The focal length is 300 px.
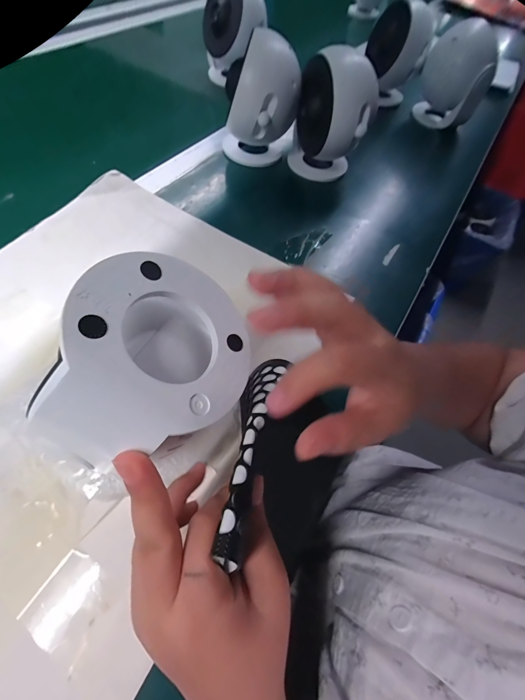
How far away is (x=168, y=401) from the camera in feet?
0.45

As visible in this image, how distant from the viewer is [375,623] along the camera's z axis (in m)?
0.18

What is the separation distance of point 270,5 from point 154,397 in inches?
58.31

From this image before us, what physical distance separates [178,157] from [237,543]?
0.49 metres

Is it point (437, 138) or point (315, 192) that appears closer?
point (315, 192)

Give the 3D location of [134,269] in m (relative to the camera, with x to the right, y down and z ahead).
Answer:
(-0.063, -0.040, 0.146)

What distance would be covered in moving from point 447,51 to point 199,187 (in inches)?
17.89

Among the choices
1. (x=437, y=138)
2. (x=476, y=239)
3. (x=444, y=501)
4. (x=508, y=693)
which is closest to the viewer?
(x=508, y=693)

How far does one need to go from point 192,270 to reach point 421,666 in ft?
0.79

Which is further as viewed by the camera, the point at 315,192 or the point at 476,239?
the point at 476,239

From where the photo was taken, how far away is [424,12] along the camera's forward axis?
1.489ft

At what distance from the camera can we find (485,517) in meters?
0.18

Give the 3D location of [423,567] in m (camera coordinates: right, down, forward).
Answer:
(0.101, 0.136, 0.186)

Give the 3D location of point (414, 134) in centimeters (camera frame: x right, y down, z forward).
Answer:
(28.3, -40.2, 55.7)

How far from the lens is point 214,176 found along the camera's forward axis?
1.388 feet

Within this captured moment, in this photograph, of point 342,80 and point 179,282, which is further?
point 342,80

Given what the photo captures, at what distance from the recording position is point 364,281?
363 millimetres

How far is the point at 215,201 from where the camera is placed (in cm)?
39.9

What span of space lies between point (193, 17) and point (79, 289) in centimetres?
83.3

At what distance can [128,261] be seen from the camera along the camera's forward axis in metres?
0.14

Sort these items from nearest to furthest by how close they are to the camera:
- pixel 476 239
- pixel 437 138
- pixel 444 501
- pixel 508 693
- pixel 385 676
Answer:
pixel 508 693 → pixel 385 676 → pixel 444 501 → pixel 437 138 → pixel 476 239

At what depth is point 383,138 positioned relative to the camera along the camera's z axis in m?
0.54

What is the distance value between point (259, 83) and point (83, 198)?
0.25 meters
